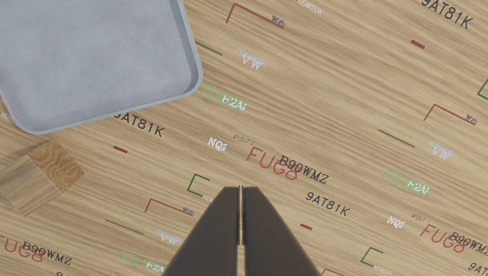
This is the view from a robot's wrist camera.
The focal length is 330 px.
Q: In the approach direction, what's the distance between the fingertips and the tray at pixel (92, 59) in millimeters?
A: 252 millimetres.
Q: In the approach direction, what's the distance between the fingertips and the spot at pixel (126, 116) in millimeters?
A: 257 millimetres.
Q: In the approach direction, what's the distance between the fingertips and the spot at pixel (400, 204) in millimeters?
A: 258 millimetres.
